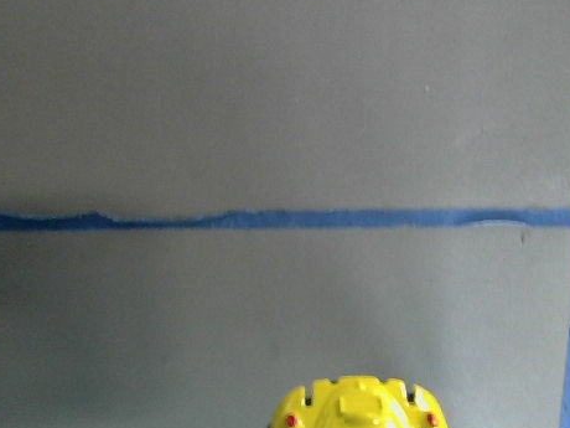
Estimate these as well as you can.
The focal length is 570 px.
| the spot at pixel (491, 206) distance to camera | 29.4 centimeters. |
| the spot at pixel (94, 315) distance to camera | 28.4 centimeters. |
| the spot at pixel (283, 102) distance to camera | 27.6 centimeters. |
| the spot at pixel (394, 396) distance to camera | 18.4 centimeters. |
